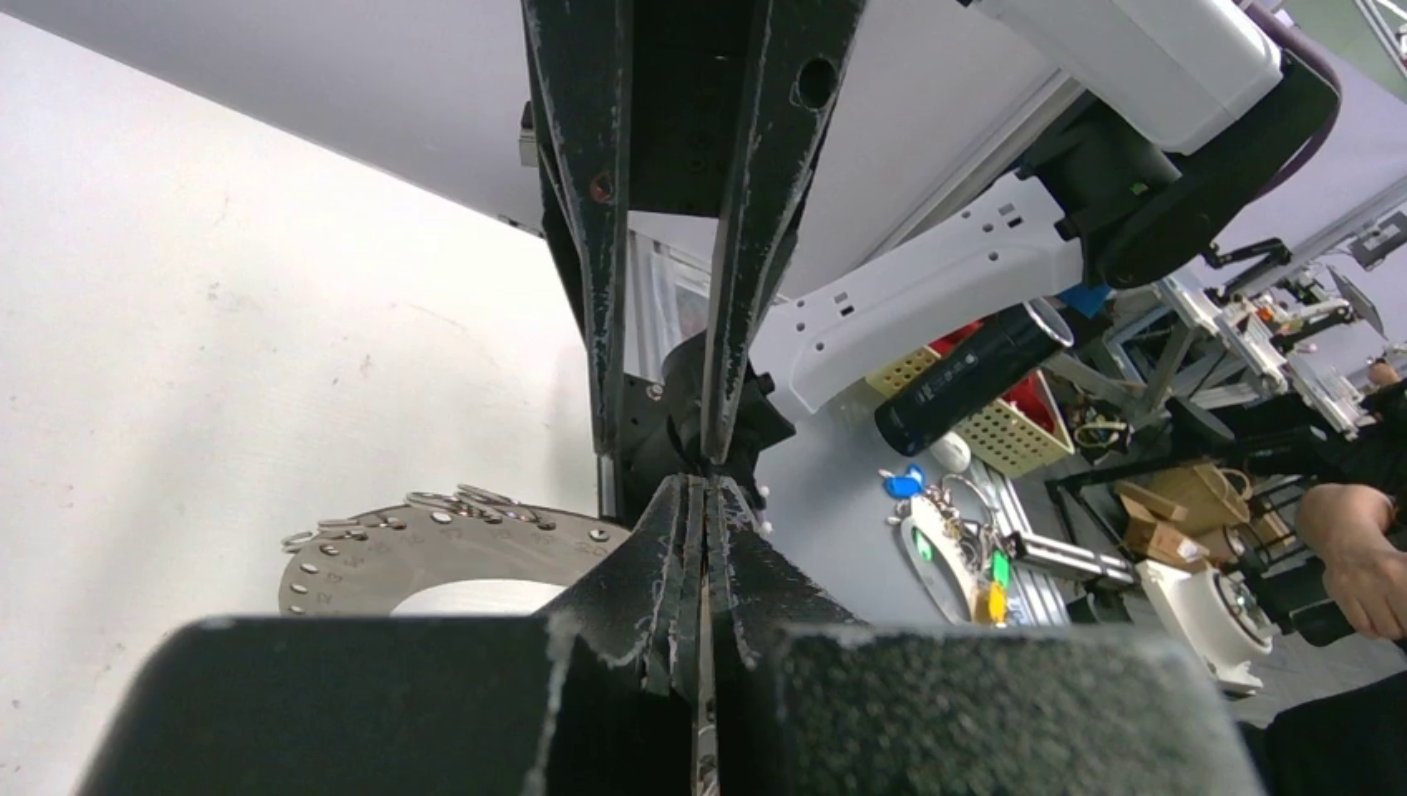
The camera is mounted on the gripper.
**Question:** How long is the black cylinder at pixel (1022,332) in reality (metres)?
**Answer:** 0.212 metres.

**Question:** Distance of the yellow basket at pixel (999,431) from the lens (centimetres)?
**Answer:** 85.2 centimetres.

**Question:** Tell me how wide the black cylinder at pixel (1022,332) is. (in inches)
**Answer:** 2.5 inches.

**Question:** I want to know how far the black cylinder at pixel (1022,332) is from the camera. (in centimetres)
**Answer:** 68.0 centimetres.

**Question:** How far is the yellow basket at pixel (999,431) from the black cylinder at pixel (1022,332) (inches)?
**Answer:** 8.1 inches.

